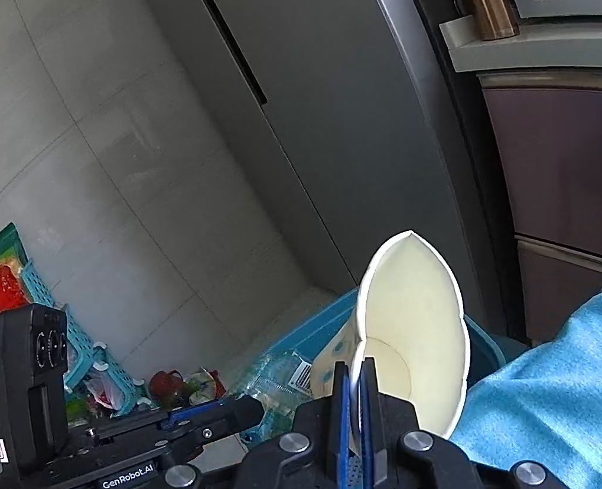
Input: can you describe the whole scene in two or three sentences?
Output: it's an indoor room with grey tiles, a tall dark grey appliance or cabinet, and a purplish-brown drawer unit under a pale counter. a black robot gripper holds a bent paper cup over a blue bin, with a light blue cloth on the right. on the left there are turquoise baskets with colourful packets and other bits in them.
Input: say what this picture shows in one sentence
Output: a black robot gripper is holding a squashed paper cup over a blue bin that has a clear plastic item in it.
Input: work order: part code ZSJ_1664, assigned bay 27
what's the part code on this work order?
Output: the part code is ZSJ_1664.
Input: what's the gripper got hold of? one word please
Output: cup
Input: How far is it from the spot at pixel x=181, y=110 over to the crushed paper cup at x=412, y=323? Tell me briefly.
Output: Looks like 48.7 inches.
